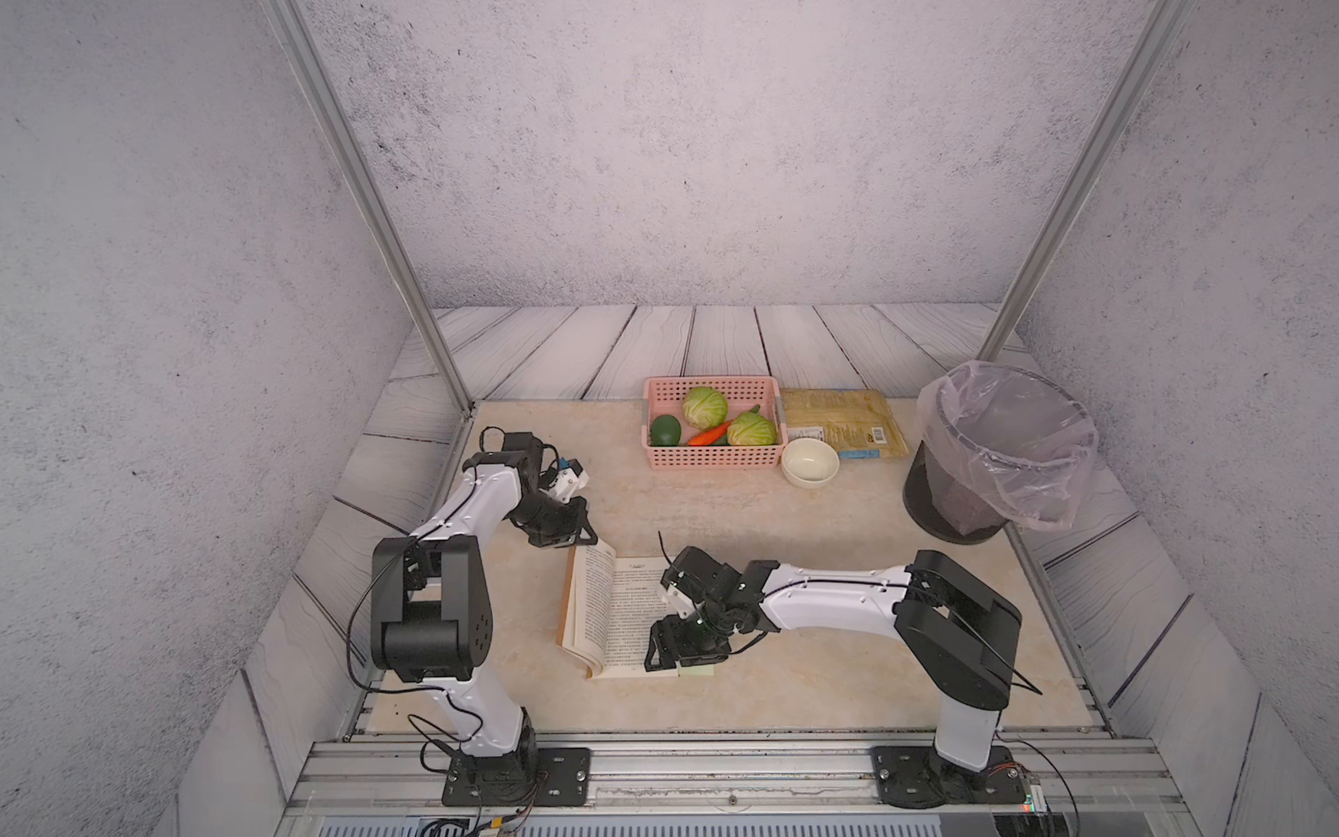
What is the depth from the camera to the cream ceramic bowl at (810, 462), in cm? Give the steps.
Edges: (781, 462), (840, 462)
Real span ≈ 11.6 cm
Span in pixels = 840 − 781 = 59 px
Focal length ≈ 530 px
Distance from the camera = focal length × real span ÷ span in pixels = 530 × 11.6 ÷ 59 = 104.2 cm
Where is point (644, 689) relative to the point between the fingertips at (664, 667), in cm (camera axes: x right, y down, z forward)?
-3.1, 4.0, 1.4
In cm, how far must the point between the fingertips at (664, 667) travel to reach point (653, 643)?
6.6
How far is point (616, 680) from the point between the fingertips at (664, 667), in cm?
8.6
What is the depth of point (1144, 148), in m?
0.77
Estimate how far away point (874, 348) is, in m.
1.16
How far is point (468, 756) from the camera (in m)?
0.63
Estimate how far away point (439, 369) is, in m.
1.16
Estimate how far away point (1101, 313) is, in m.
0.86
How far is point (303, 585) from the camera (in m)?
0.75
